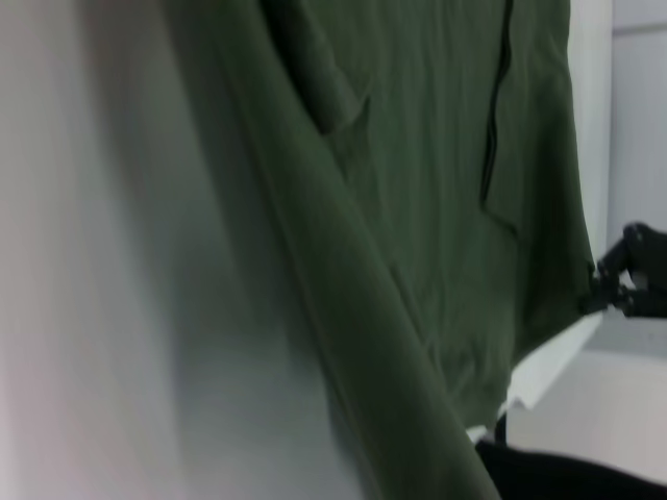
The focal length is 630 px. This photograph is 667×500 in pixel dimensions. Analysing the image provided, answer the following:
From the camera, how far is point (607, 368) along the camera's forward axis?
2.27m

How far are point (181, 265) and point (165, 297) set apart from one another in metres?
0.01

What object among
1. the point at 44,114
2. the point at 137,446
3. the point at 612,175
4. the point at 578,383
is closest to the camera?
the point at 44,114

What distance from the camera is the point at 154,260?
20.5cm

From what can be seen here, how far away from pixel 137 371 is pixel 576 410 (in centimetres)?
239.8

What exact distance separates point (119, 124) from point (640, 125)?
2.612 feet

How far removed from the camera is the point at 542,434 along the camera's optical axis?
94.59 inches

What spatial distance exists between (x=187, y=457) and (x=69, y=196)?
0.10m

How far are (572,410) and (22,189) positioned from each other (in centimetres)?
245.1

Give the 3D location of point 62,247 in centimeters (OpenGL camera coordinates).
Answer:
(-7.3, 0.2, -17.8)

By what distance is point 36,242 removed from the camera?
0.17m

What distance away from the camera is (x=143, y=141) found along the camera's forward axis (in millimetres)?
198

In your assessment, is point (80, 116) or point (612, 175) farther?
point (612, 175)

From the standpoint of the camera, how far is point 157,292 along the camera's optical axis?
207 mm

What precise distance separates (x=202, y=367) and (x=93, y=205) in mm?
73

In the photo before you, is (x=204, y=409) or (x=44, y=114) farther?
(x=204, y=409)

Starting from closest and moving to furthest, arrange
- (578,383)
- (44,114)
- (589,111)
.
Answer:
(44,114) → (589,111) → (578,383)

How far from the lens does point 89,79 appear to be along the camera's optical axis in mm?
180

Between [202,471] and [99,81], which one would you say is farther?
[202,471]

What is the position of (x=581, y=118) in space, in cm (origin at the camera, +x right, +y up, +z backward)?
(26.7, 14.3, -67.2)

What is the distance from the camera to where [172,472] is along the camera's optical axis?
218 millimetres

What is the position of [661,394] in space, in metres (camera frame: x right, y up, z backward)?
(1.135, -0.475, -2.172)

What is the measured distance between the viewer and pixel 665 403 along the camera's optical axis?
216.7cm
